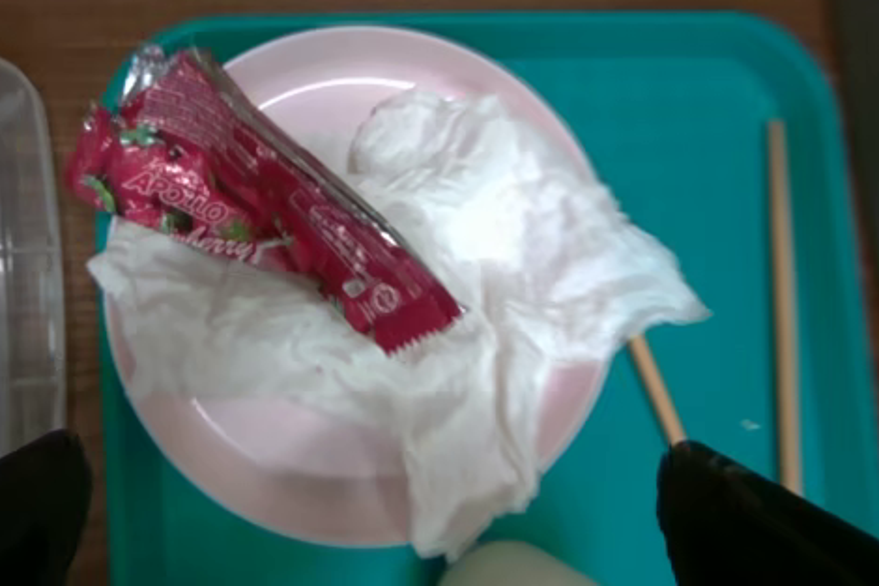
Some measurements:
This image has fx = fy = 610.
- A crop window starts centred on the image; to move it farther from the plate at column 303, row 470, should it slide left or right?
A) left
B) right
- B)
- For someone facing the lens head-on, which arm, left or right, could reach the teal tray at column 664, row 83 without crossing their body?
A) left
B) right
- A)
